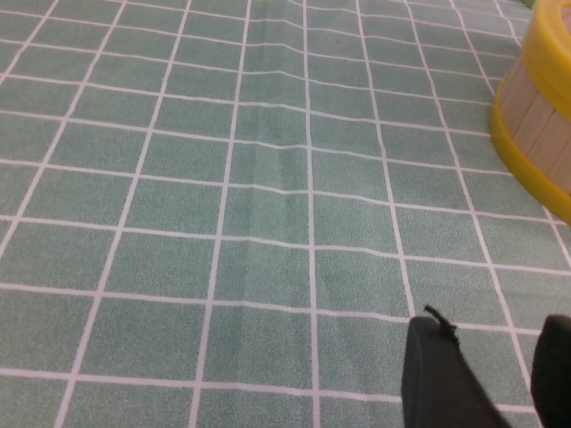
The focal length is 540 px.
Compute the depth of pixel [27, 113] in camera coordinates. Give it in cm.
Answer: 26.9 centimeters
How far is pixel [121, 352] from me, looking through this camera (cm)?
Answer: 19.0 centimeters
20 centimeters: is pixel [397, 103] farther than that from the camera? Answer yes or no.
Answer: Yes
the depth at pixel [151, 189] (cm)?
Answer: 24.6 centimeters
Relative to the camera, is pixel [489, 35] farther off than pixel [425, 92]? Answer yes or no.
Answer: Yes
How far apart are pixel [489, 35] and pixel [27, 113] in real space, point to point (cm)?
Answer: 32.4 centimeters
